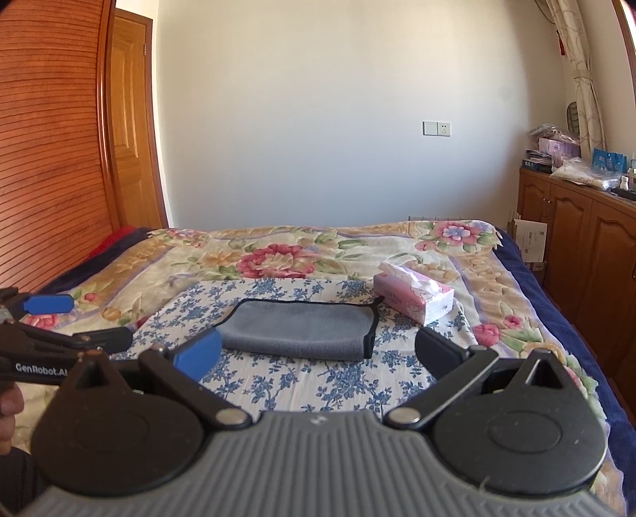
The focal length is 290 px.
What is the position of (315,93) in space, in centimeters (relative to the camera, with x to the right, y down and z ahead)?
(-2.3, -102.6, 160.7)

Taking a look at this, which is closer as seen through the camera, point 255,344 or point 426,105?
point 255,344

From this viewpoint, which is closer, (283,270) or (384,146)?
(283,270)

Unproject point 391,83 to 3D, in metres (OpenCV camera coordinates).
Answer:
(0.431, -1.065, 1.505)

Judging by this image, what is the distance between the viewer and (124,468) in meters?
0.034

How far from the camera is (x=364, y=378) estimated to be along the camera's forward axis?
418 mm

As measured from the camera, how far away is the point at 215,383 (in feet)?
1.363

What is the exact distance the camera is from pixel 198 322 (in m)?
0.585

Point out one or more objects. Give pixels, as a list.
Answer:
- wooden wardrobe [52, 139]

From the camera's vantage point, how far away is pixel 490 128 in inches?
58.10

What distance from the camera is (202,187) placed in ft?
6.451

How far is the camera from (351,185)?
1.797 m

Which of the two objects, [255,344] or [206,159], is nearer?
[255,344]

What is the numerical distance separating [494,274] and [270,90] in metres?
1.653

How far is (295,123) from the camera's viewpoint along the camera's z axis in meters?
1.701

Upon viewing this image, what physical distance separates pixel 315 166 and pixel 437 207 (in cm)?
81.5

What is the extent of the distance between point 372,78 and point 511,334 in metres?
1.614

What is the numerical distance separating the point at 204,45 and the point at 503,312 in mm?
2248
